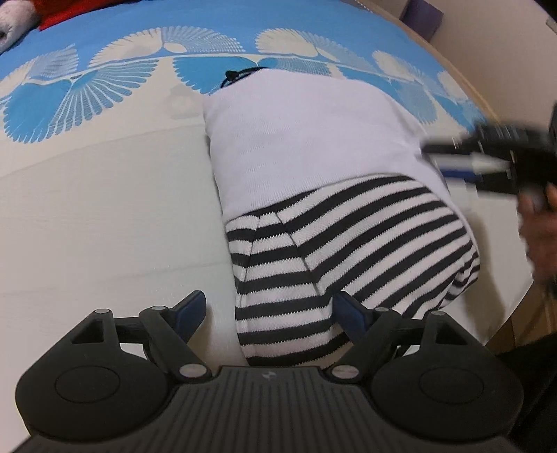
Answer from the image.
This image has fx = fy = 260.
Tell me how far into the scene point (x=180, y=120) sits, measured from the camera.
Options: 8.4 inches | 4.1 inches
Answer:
8.4 inches
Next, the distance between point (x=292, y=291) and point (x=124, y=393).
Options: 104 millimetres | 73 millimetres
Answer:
104 millimetres
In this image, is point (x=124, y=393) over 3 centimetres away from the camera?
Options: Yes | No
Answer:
Yes
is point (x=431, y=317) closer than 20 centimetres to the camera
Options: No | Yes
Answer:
Yes
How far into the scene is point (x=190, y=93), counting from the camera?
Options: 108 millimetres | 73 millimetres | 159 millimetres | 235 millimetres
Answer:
235 millimetres
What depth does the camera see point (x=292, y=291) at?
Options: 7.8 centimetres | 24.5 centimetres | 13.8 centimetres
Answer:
13.8 centimetres
